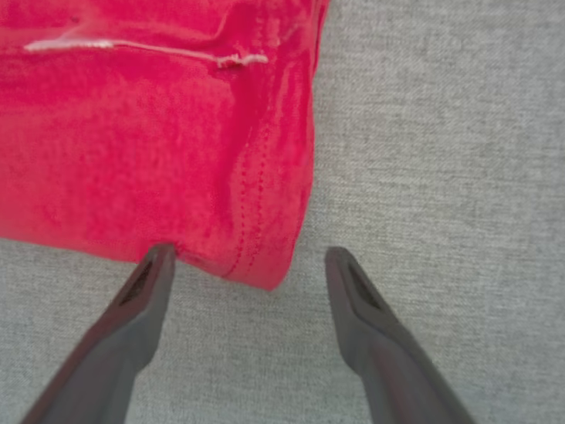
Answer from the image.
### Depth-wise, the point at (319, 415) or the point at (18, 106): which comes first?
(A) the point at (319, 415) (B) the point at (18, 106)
B

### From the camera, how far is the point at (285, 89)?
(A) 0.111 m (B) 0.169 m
A

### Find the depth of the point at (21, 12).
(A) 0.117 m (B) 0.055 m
A

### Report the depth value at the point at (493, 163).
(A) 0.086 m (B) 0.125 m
B

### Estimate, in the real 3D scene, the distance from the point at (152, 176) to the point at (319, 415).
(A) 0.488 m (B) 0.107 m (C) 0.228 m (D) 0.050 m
B

